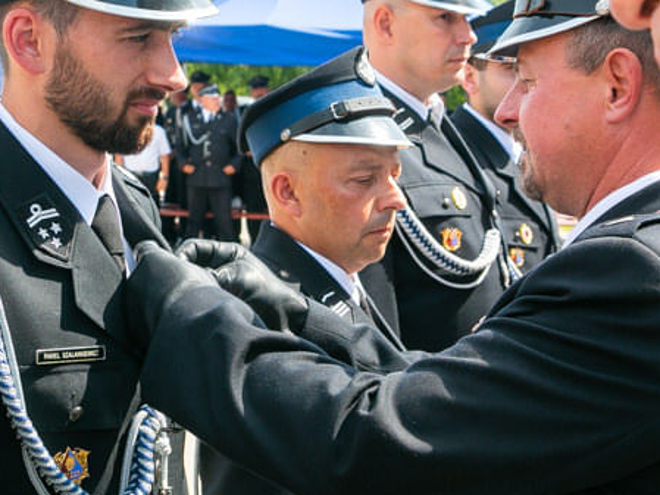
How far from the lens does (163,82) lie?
260cm

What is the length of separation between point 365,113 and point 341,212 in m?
0.38

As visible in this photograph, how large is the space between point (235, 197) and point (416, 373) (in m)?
14.1

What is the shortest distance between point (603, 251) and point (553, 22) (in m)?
0.71

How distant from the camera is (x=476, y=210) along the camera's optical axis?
523 cm

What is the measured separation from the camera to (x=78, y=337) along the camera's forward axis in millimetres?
2357

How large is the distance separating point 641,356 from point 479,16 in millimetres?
4971

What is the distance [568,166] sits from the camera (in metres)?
2.37

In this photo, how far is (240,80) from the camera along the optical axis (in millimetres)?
26720

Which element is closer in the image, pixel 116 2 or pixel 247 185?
pixel 116 2

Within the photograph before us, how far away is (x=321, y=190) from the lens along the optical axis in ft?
11.4

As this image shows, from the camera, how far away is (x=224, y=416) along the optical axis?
7.07ft

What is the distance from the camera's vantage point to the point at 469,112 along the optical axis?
6140 mm

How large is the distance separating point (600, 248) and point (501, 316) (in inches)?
9.5

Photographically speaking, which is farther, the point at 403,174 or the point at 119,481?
the point at 403,174

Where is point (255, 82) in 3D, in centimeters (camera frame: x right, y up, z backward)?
(-125, 275, -1761)

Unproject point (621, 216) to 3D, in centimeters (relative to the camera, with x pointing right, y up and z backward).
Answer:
(60, 6, -220)

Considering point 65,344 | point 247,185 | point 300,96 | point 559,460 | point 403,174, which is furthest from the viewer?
point 247,185

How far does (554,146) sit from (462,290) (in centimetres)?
250

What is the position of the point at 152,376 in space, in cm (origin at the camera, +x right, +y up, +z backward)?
(-38, -28, -227)

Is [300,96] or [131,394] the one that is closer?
[131,394]

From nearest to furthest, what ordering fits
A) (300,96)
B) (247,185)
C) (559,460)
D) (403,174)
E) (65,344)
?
(559,460) → (65,344) → (300,96) → (403,174) → (247,185)

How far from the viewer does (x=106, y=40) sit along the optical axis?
2514mm
